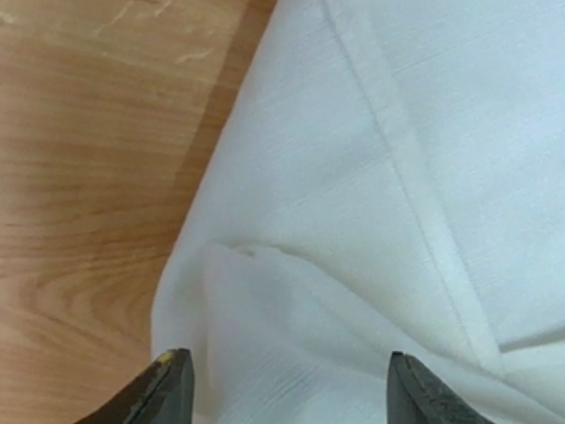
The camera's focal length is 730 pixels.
(1) How far from the camera would you say point (504, 338) is? No need to be exact.
Solution: 241 millimeters
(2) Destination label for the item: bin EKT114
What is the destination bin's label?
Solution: The destination bin's label is EKT114.
(3) distance camera point (350, 156)
No need to be exact.
Solution: 209 millimeters
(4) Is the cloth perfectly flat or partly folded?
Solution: Partly folded over
(5) what is distance of point (314, 161) to the camera
No need to be exact.
Solution: 206 millimeters
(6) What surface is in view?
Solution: A light brown wood-grain surface
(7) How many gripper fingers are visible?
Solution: Two
